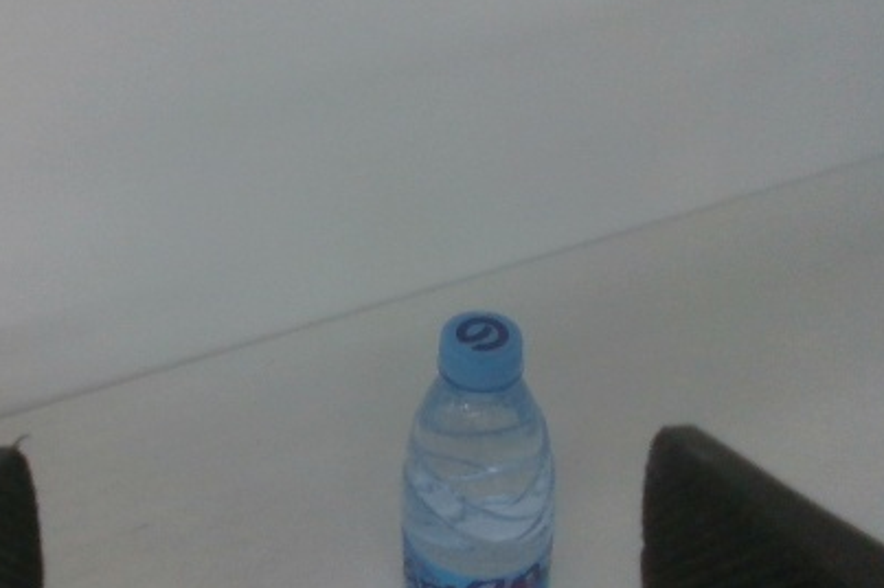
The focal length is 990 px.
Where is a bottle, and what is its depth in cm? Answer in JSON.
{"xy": [477, 472], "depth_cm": 37.9}
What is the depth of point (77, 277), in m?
0.572
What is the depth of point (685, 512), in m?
0.106
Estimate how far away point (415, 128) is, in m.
0.590
